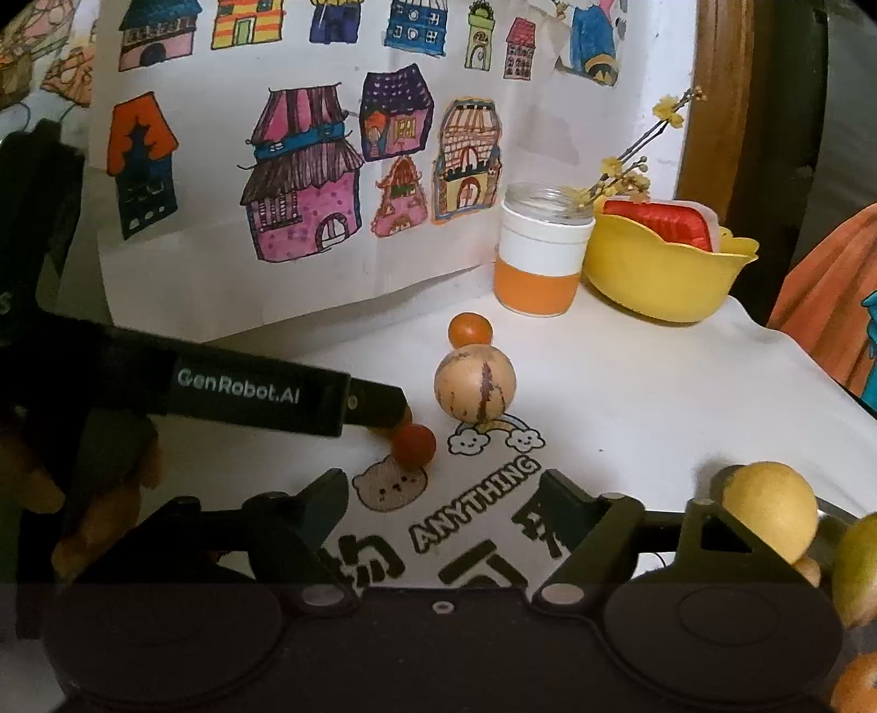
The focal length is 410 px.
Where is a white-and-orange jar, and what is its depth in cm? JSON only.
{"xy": [543, 233], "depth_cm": 30.9}
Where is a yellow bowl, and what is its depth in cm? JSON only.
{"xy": [656, 278], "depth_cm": 32.6}
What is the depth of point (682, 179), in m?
0.42
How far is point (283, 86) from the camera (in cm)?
17.5
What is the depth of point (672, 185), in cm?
44.2
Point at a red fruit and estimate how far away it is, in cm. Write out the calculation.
Location: (412, 446)
Edges: (394, 459), (432, 433)
Span in the image = sqrt((432 - 394)**2 + (459 - 433)**2) = 46 px
Actual span ~ 2.4 cm
Depth = focal length * actual span / span in the image = 410 * 2.4 / 46 = 21.4 cm
